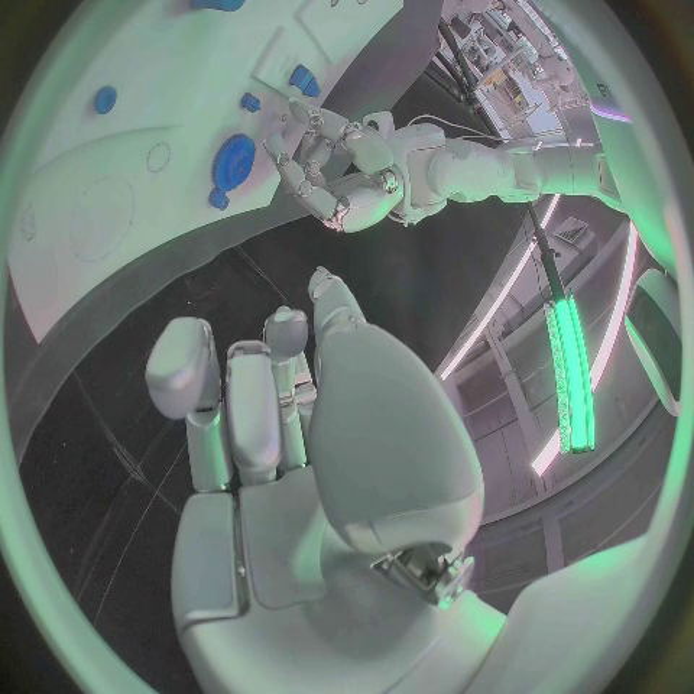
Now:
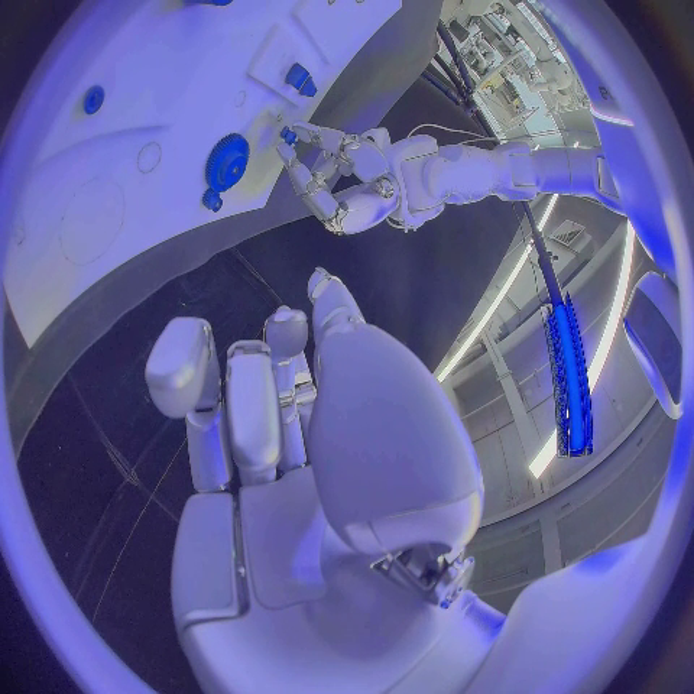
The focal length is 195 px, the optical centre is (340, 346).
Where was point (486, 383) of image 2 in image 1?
[489, 381]
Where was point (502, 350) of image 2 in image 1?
[505, 348]
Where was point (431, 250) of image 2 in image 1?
[434, 248]
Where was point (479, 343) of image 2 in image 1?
[482, 340]
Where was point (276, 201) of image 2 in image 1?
[281, 200]
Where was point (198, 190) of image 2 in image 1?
[205, 189]
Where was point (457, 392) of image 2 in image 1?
[460, 390]
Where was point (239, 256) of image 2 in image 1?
[243, 255]
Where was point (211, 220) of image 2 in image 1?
[217, 218]
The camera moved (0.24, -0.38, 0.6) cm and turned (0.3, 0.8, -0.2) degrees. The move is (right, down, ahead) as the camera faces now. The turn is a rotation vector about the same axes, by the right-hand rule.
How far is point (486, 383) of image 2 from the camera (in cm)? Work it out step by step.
In image 1: (489, 381)
Lens distortion: too large to triangulate
Depth by eye ≈ 209.7 cm
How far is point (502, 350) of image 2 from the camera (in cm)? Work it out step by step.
In image 1: (505, 348)
Lens distortion: too large to triangulate
Depth by eye ≈ 196.1 cm
